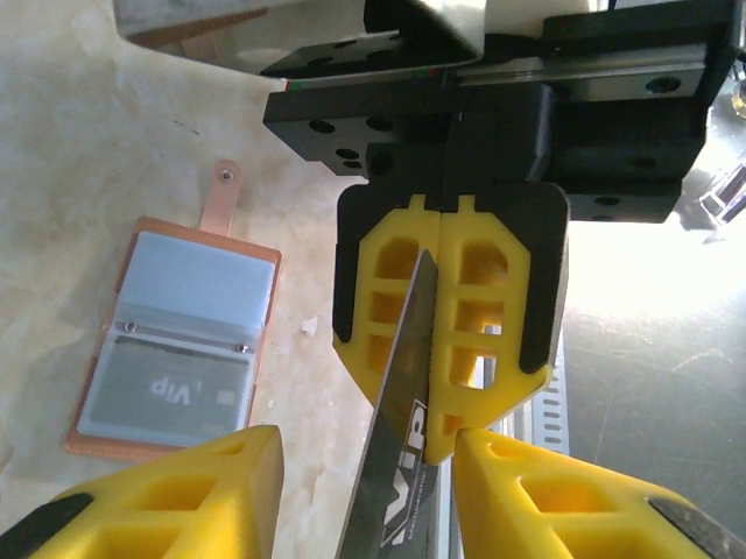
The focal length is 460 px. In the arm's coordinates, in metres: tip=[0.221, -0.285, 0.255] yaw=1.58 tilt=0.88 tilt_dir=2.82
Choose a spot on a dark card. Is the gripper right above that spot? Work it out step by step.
Dark card: at (403, 384)
Going straight down, the gripper lands at: (369, 450)
Offset right in the image ≈ 0.005 m
Offset up in the image ≈ 0.013 m
Image right, in the arm's axes = (cos(yaw), sin(yaw)) = (cos(1.58), sin(1.58)) = (-0.009, 1.000)
Image up, in the arm's axes = (-sin(yaw), cos(yaw)) = (-1.000, -0.009)
Move = offset right * image right + offset up * image up = 0.005 * (-0.009, 1.000) + 0.013 * (-1.000, -0.009) = (-0.013, 0.005) m
Goal = tip + move = (0.221, -0.285) + (-0.013, 0.005) = (0.208, -0.280) m
Length of the move = sqrt((-0.013)^2 + 0.005^2) = 0.014 m
Lined up (within 0.02 m)? 0.014 < 0.02, so yes
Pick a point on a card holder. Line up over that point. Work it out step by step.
Card holder: at (201, 282)
Going straight down, the gripper lands at: (369, 450)
Offset right in the image ≈ -0.036 m
Offset up in the image ≈ 0.112 m
Image right, in the arm's axes = (cos(yaw), sin(yaw)) = (cos(1.58), sin(1.58)) = (-0.009, 1.000)
Image up, in the arm's axes = (-sin(yaw), cos(yaw)) = (-1.000, -0.009)
Move = offset right * image right + offset up * image up = -0.036 * (-0.009, 1.000) + 0.112 * (-1.000, -0.009) = (-0.112, -0.037) m
Goal = tip + move = (0.221, -0.285) + (-0.112, -0.037) = (0.109, -0.322) m
Length of the move = sqrt((-0.112)^2 + (-0.037)^2) = 0.118 m
Lined up before moving (within 0.02 m)? 0.118 >= 0.02, so no
